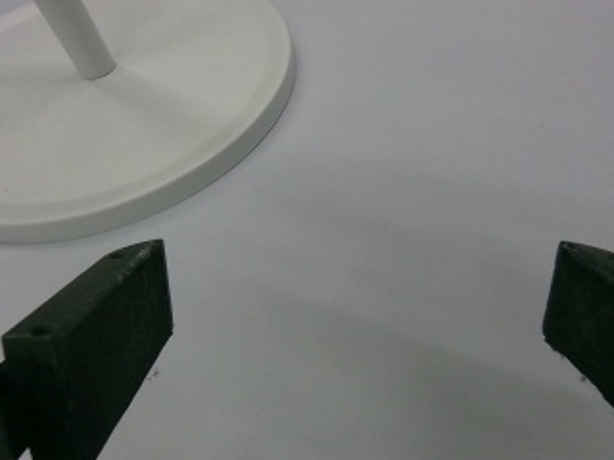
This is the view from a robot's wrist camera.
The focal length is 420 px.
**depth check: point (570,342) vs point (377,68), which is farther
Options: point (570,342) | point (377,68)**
point (377,68)

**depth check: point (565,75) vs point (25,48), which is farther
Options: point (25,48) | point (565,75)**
point (25,48)

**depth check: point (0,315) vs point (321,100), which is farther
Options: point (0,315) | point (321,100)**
point (321,100)

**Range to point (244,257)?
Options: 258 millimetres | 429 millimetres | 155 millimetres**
155 millimetres

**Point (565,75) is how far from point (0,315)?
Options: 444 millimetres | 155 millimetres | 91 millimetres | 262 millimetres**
262 millimetres

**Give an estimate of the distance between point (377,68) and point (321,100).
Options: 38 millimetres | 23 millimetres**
38 millimetres

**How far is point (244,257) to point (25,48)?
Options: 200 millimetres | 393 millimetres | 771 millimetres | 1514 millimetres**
200 millimetres

